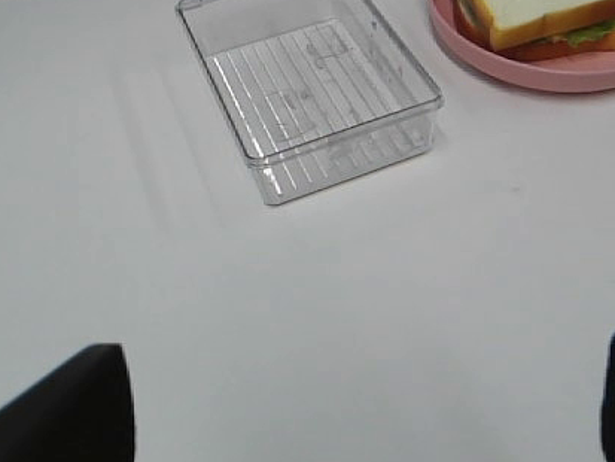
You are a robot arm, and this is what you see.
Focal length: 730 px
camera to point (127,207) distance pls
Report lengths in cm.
49.1 cm

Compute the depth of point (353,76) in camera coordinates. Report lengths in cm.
55.3 cm

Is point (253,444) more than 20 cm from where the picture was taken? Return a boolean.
true

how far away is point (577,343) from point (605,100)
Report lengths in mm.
204 mm

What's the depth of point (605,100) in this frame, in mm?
508 mm

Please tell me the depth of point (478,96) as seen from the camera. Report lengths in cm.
52.6 cm

